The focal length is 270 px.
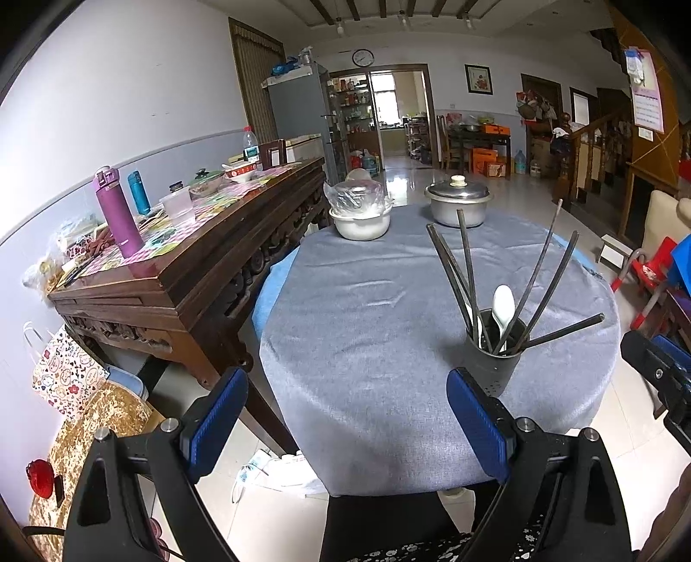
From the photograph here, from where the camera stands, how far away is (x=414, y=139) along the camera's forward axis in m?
4.323

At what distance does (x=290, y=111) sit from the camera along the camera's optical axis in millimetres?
2511

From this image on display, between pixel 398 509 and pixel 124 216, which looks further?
pixel 124 216

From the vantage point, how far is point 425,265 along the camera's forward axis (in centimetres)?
58.5

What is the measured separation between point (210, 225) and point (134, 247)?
0.217m

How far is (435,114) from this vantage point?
12.025ft

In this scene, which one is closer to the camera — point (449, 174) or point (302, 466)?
point (302, 466)

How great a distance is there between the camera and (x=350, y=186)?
26.28 inches

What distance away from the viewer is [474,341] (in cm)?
26.8

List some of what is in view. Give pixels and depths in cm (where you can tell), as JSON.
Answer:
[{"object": "dark grey utensil holder", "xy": [496, 361], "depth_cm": 24.8}, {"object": "cluttered wooden sideboard", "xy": [194, 247], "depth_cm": 38.9}, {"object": "grey cloth", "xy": [367, 311], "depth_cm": 49.2}, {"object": "purple bottle", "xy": [119, 217]}, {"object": "lidded metal pot", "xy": [457, 205]}]

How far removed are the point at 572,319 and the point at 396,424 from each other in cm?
38.6

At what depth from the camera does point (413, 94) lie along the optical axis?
12.154 ft

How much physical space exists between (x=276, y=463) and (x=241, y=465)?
28.2 centimetres

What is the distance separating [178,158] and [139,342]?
147.9cm

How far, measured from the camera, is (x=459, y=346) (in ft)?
1.268

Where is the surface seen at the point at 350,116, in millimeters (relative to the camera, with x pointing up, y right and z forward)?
(3246, 96, 3975)

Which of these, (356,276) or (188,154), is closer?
(356,276)

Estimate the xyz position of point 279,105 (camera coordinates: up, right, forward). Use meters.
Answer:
(2.259, -0.780, 2.474)
